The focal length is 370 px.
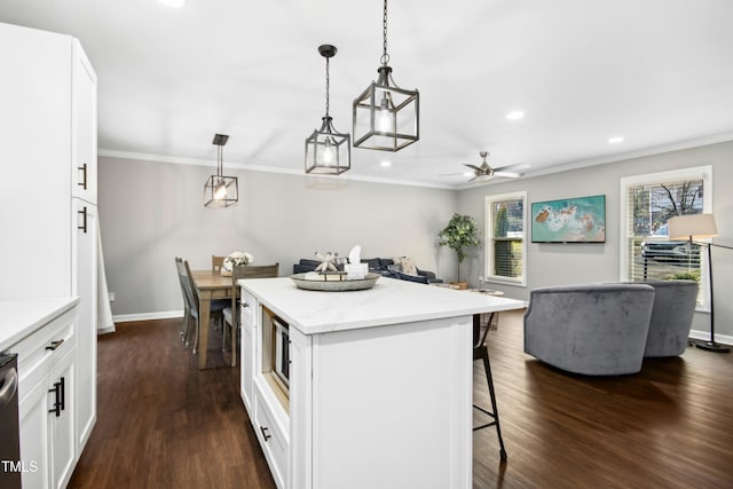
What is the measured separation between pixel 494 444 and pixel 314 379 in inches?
57.2

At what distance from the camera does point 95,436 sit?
7.25 feet

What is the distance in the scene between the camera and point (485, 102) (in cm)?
337

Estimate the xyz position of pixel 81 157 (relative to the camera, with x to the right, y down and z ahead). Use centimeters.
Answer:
(-143, -44, 184)

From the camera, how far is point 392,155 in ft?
18.2

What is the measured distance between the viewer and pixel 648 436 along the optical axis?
7.25 feet

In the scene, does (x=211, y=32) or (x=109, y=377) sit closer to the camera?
(x=211, y=32)

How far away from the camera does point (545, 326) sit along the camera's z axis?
3.46 metres

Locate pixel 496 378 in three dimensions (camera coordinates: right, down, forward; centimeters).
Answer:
(113, 116, 318)

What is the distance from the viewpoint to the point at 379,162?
5.85 m

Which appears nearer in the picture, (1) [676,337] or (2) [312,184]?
(1) [676,337]

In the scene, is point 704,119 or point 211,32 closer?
point 211,32

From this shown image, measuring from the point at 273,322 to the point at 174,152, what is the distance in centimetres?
422

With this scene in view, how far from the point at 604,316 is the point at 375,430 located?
2645mm

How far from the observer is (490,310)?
1.51 metres

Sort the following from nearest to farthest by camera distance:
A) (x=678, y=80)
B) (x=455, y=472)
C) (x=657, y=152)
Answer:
1. (x=455, y=472)
2. (x=678, y=80)
3. (x=657, y=152)

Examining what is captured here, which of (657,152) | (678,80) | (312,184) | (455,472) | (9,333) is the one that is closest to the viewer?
(9,333)

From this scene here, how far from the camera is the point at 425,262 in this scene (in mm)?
7809

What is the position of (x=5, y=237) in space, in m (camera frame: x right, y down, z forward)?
(-1.57, -0.03, 1.60)

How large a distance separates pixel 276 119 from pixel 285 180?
2525 mm

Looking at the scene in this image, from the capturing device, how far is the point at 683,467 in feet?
6.28

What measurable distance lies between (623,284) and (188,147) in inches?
205

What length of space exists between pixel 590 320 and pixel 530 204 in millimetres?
3756
